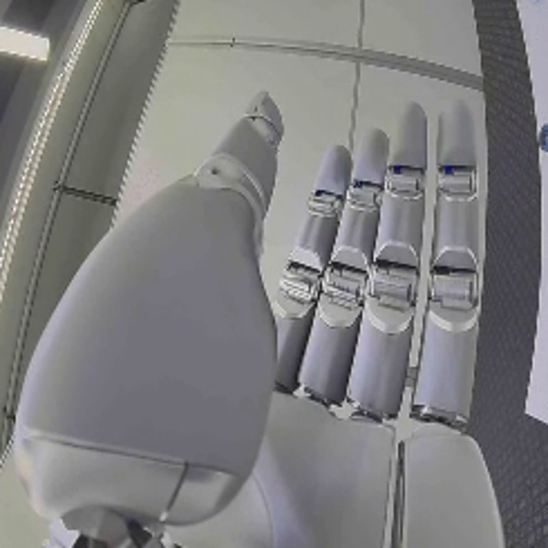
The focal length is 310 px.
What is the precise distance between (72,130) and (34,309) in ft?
2.342

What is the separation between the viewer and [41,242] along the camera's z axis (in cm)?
110.2

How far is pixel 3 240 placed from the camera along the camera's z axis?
0.817 metres

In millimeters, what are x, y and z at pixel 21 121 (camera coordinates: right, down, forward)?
(-924, -422, 796)

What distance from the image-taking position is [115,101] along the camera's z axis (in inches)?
43.44

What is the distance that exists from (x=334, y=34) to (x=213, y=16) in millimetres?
419

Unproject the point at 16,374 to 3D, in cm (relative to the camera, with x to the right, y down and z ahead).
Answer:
(-115.9, 42.5, 106.3)

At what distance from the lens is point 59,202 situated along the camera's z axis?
116.7cm

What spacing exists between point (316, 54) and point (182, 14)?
52.7cm

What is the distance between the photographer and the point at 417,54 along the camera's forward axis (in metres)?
0.703

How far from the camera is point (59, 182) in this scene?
1.154m

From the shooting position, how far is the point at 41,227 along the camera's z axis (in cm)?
109.9

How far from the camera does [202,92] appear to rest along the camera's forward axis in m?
0.837

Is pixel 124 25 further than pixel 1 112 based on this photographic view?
Yes

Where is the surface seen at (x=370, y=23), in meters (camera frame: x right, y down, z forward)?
(0.298, -0.566, 0.733)

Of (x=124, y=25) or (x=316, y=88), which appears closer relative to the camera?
(x=316, y=88)

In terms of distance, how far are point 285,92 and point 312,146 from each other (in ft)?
0.509

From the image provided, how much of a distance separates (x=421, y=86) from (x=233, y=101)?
535 mm

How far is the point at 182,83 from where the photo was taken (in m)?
0.857

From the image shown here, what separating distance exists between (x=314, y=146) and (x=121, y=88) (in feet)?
2.998

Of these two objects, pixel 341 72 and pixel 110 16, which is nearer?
pixel 341 72
